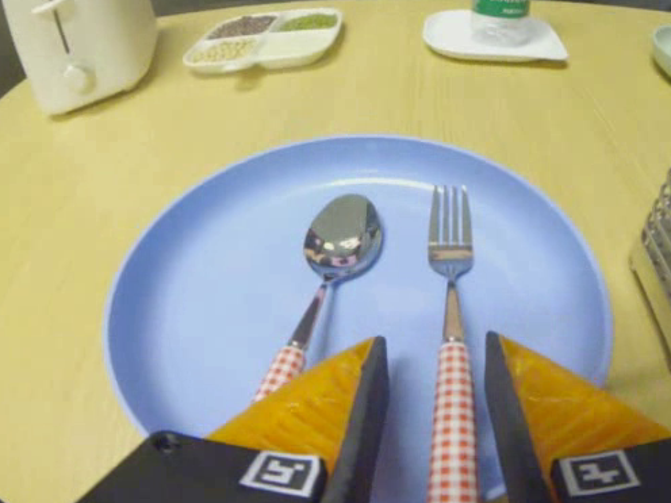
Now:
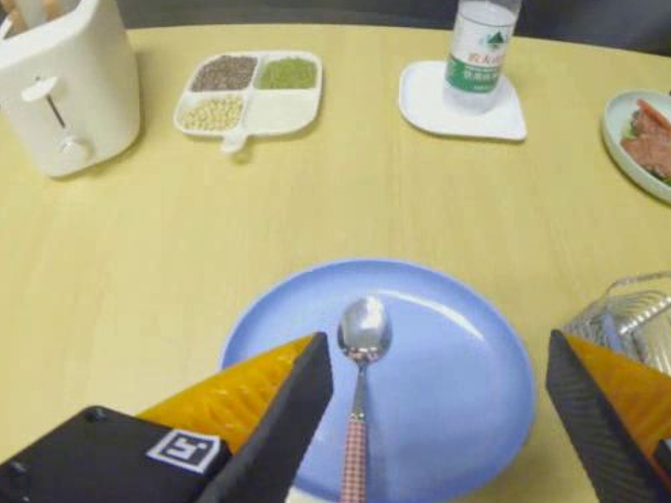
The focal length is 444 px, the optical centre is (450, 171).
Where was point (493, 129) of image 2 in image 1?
[530, 53]
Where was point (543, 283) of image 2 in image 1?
[604, 183]
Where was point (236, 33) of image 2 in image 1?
[258, 7]
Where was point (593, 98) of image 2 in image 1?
[639, 33]
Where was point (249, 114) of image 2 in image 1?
[261, 49]
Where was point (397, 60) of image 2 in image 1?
[422, 13]
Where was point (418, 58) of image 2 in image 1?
[445, 9]
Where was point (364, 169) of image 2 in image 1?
[383, 89]
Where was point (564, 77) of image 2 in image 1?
[605, 26]
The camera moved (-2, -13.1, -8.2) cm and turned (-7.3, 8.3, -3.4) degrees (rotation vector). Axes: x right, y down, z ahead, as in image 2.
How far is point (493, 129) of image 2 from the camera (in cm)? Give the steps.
Match in image 1: (530, 53)
Lens distortion: too large to triangulate
Depth by eye ≈ 50.6 cm
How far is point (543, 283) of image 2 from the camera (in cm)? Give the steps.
Match in image 1: (604, 183)
Lens distortion: too large to triangulate
Depth by eye ≈ 36.9 cm
